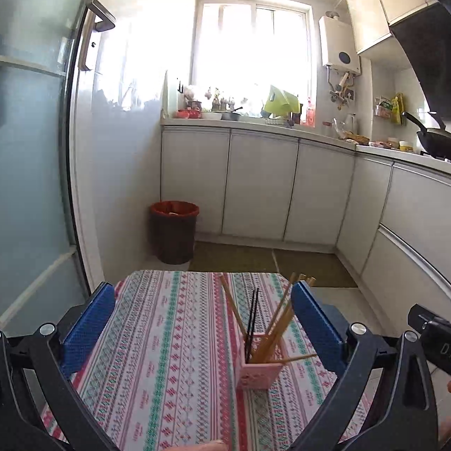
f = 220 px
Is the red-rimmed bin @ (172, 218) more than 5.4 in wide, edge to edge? yep
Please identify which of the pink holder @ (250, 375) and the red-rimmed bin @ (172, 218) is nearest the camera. the pink holder
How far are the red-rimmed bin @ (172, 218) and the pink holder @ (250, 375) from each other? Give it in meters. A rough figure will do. 0.85 m
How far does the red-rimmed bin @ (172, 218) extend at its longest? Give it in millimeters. 370 mm
